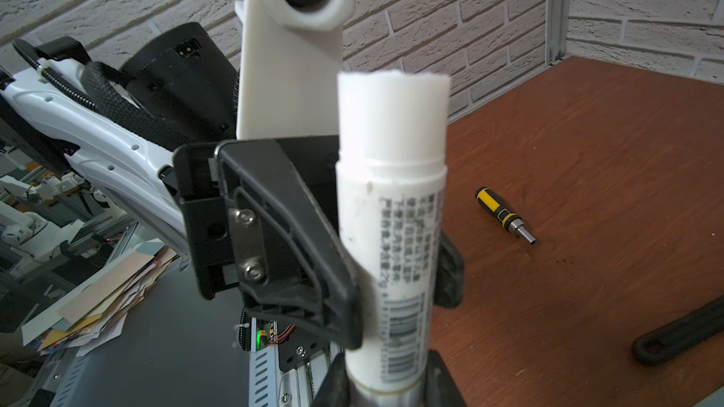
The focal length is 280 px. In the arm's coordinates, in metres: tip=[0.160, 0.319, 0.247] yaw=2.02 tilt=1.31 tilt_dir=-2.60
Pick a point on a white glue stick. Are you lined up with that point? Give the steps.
White glue stick: pixel (393, 221)
Going straight down, the gripper lands at: (382, 367)
Error right in the image ≈ 0.022 m
Error up in the image ≈ 0.005 m
Image right, in the arm's axes = (cos(yaw), sin(yaw)) = (cos(2.02), sin(2.02)) = (-0.434, 0.901)
Image up, in the arm's axes = (-sin(yaw), cos(yaw)) = (-0.901, -0.434)
Move = error right × image right + error up × image up = 0.022 × (-0.434, 0.901) + 0.005 × (-0.901, -0.434) = (-0.014, 0.018) m
Target = tip + move = (0.160, 0.319) + (-0.014, 0.018) = (0.146, 0.337) m
Length of the move = √((-0.014)² + 0.018²) = 0.023 m
Lined up (within 0.02 m)? 0.023 ≥ 0.02, so no
